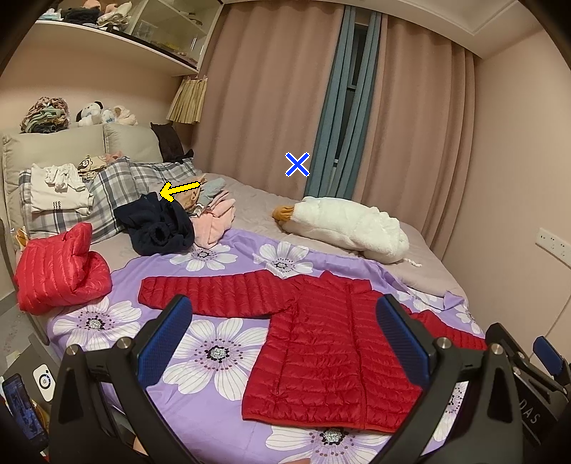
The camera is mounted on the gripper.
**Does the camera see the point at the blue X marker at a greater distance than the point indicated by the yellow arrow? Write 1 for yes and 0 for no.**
1

